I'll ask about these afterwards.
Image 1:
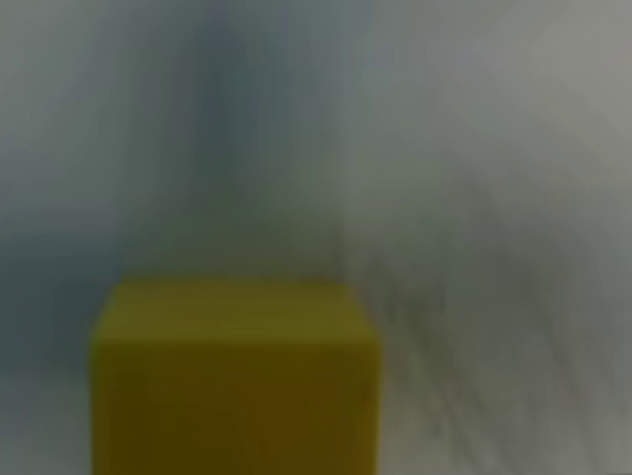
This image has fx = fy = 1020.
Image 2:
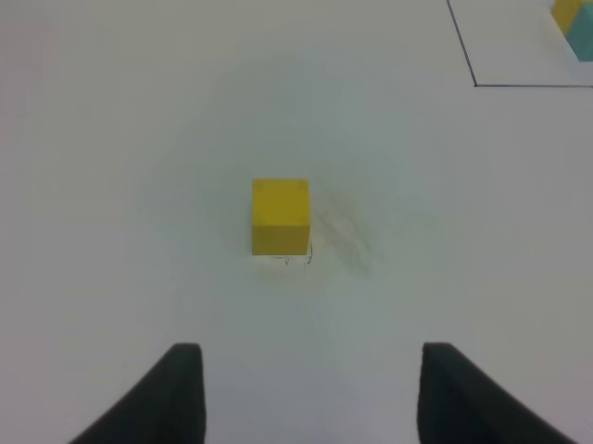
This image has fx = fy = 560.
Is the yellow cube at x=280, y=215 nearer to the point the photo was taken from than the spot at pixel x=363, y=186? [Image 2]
yes
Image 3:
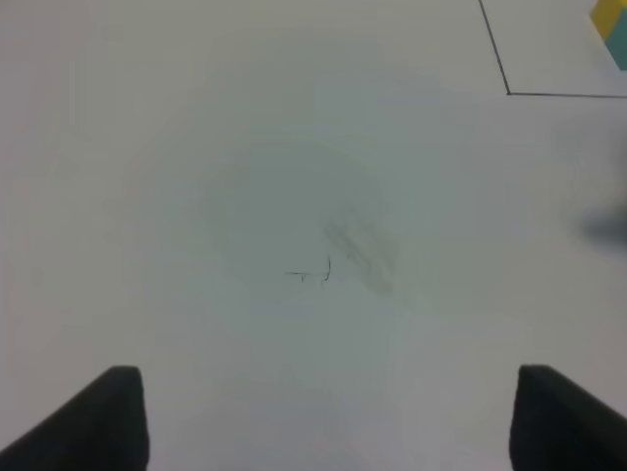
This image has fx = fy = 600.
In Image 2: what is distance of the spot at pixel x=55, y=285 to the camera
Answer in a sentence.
From where the picture was taken, the spot at pixel x=55, y=285 is about 15.0 in away.
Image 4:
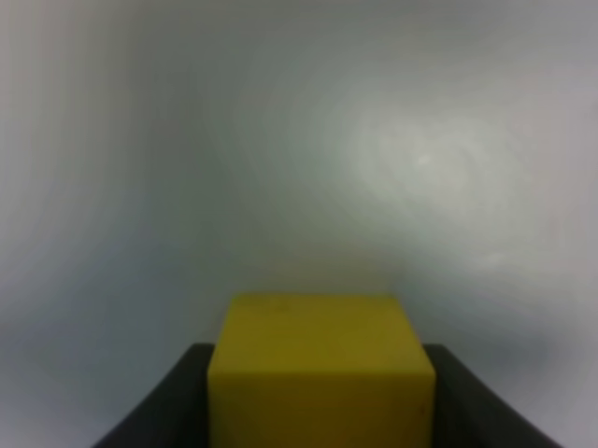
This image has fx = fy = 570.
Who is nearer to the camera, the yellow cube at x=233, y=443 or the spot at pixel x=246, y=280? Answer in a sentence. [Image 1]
Between the yellow cube at x=233, y=443 and the spot at pixel x=246, y=280, the lens is nearest to the yellow cube at x=233, y=443.
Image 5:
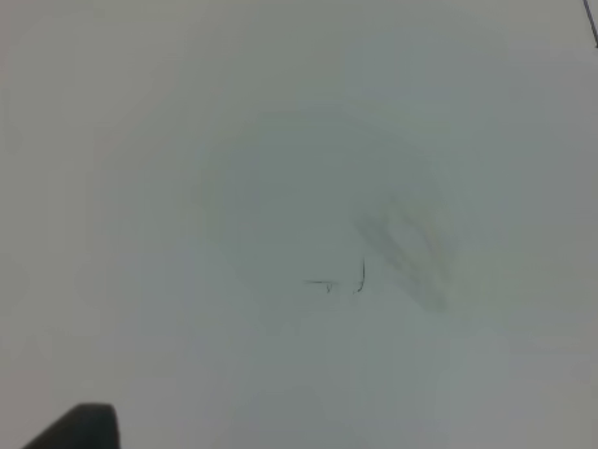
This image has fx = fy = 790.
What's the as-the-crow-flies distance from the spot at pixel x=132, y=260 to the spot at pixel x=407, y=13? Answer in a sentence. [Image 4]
Taking depth into account, the spot at pixel x=132, y=260 and the spot at pixel x=407, y=13 are 3.4 in apart.
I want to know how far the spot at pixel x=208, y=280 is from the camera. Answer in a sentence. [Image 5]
The spot at pixel x=208, y=280 sits 15.7 in from the camera.
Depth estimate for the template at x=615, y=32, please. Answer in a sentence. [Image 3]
The range from the camera to the template at x=615, y=32 is 20.6 in.
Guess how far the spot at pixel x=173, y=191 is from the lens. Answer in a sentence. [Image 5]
The distance between the lens and the spot at pixel x=173, y=191 is 16.9 in.
